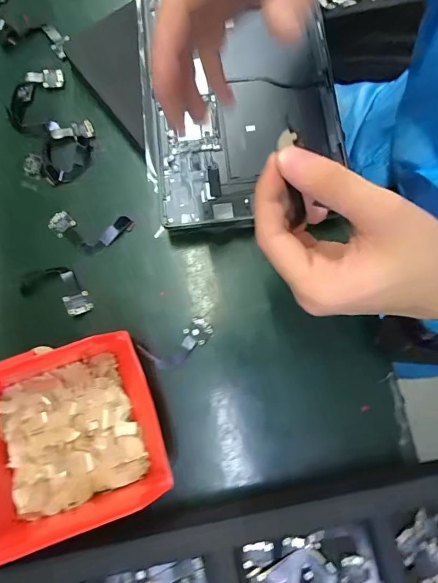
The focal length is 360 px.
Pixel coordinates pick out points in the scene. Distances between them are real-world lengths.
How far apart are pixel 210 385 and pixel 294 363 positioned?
7.7 centimetres

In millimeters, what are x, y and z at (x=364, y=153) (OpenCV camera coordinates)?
(188, -178, 459)

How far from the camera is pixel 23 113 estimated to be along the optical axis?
359 mm

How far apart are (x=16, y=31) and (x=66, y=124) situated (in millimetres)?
126

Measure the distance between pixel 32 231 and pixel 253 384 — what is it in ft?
0.807

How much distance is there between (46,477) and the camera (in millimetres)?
284

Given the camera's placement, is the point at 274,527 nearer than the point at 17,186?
Yes

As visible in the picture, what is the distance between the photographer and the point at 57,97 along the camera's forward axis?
365 mm

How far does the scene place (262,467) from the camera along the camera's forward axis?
295 mm

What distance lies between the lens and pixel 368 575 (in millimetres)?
267

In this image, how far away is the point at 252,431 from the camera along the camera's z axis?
0.988 feet

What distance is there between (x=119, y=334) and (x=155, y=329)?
4.5 cm

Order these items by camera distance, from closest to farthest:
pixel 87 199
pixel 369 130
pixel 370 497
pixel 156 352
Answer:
pixel 370 497 → pixel 156 352 → pixel 87 199 → pixel 369 130

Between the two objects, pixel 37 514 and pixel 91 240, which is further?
pixel 91 240

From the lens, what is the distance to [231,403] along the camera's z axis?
30.7 cm

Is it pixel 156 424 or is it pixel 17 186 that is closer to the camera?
pixel 156 424

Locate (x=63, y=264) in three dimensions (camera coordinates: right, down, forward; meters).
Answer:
(-0.141, -0.025, 0.334)

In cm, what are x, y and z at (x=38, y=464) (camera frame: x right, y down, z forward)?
(-14.1, 13.5, 28.6)

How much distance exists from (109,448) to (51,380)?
7.3 centimetres

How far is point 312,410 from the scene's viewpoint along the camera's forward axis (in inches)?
12.14

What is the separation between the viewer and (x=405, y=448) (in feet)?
0.964

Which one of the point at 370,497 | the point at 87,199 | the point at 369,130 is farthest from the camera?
the point at 369,130

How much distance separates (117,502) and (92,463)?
1.36 inches
